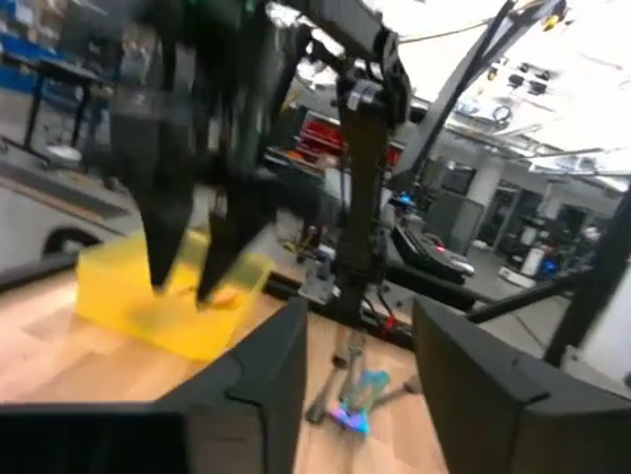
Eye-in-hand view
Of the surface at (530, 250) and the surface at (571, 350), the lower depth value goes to the surface at (571, 350).
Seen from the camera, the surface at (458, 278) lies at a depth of 1092 mm.
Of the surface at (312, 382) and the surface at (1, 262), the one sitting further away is the surface at (1, 262).
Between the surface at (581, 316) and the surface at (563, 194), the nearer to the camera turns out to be the surface at (581, 316).
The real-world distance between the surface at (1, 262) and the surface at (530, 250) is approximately 4657 mm.
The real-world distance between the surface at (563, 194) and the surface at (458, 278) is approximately 4111 mm.
